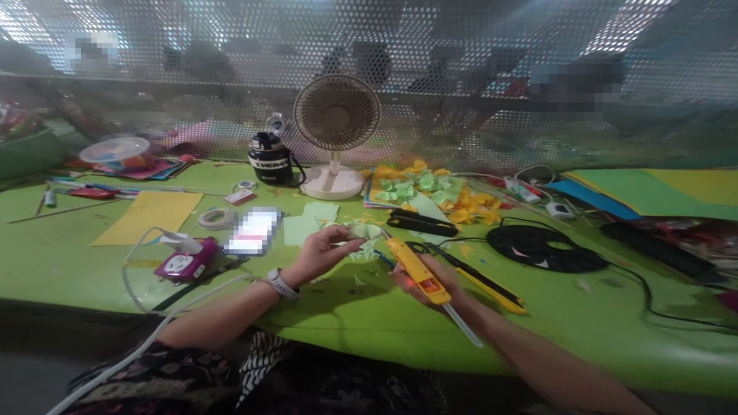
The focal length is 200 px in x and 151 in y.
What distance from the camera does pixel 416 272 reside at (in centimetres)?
23.2

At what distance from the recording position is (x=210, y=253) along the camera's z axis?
328 millimetres

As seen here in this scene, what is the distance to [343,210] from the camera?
20.33 inches

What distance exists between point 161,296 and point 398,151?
0.872 m

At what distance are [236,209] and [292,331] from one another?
37.4cm

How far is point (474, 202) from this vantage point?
59.4 cm

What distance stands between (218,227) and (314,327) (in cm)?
35.1

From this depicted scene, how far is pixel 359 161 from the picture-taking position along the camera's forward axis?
2.317ft

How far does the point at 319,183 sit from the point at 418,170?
0.322 meters

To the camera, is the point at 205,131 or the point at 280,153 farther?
the point at 205,131

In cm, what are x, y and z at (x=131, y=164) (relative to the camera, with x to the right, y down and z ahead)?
(-71.7, -17.7, 49.0)

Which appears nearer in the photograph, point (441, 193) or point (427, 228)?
point (427, 228)

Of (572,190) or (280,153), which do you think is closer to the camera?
(280,153)

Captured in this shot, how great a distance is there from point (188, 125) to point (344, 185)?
0.859m

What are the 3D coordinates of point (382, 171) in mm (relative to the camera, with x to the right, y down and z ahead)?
(39, -150, 644)

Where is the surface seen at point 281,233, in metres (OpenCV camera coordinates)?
(-0.198, 0.079, 0.416)

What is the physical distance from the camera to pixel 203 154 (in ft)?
2.050

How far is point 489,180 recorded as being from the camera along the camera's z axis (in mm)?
748

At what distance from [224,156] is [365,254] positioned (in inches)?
26.49

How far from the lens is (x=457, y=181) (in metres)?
0.629

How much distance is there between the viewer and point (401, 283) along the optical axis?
255 millimetres
